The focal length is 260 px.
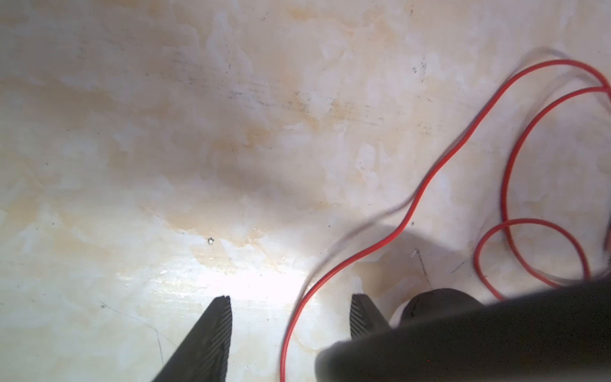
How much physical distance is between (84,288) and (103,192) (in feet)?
0.167

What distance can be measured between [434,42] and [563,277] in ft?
0.744

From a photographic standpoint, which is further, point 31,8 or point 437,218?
point 437,218

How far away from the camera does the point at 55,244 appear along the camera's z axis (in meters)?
0.132

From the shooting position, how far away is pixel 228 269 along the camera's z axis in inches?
6.41

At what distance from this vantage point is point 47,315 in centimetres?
13.8

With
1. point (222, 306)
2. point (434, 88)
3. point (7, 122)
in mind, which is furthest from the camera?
point (434, 88)

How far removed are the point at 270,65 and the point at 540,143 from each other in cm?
22.1

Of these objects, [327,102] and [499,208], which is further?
[499,208]

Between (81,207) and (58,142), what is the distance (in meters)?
0.033

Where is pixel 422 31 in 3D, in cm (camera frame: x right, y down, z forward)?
(7.7, -10.0, 17.1)

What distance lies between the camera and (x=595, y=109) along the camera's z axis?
0.231 meters

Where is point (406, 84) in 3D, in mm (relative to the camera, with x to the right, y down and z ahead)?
(67, -67, 175)

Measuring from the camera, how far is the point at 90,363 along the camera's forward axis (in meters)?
0.150

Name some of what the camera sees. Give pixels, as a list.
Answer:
- orange-red cord [417,197]

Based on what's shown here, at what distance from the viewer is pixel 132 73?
12.7cm

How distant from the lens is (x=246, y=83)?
0.475 feet

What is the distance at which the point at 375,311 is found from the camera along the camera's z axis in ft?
0.295
